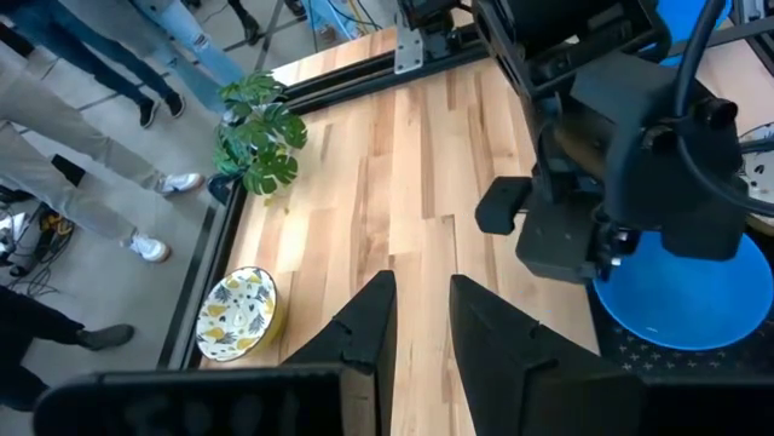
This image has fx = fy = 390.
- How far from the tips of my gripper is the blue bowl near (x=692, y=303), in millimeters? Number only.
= 341
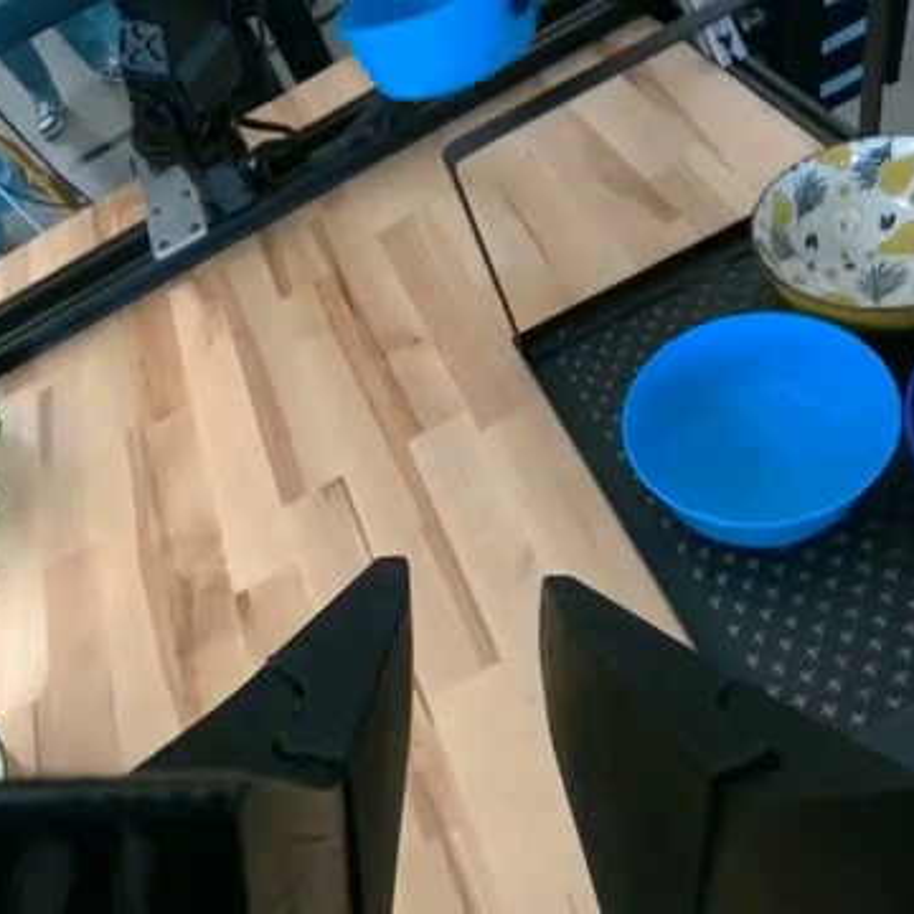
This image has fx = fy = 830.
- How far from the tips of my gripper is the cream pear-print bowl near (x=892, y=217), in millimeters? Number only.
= 442
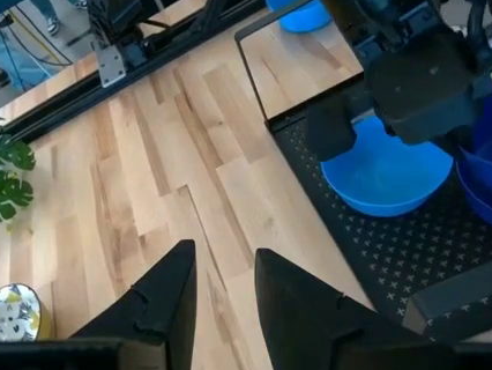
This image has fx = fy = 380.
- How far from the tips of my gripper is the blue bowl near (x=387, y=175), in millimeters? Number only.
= 356
